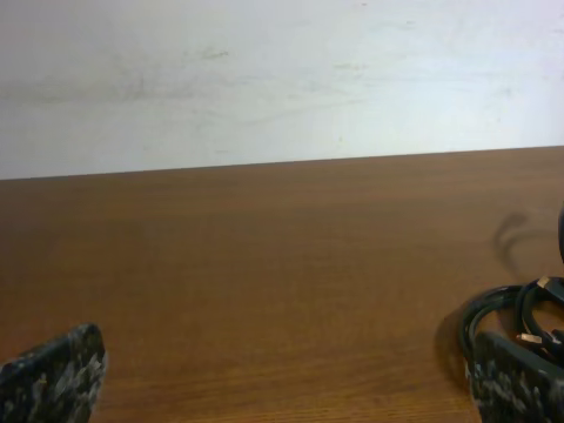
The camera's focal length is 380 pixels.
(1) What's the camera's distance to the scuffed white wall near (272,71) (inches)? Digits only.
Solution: 21.8
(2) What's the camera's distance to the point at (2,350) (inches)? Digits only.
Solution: 12.5
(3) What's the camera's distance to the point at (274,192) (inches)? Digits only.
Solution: 21.2
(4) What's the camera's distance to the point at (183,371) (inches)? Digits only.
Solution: 11.4
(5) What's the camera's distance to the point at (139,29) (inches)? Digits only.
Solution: 20.4
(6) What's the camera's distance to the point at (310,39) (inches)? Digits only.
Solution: 21.1
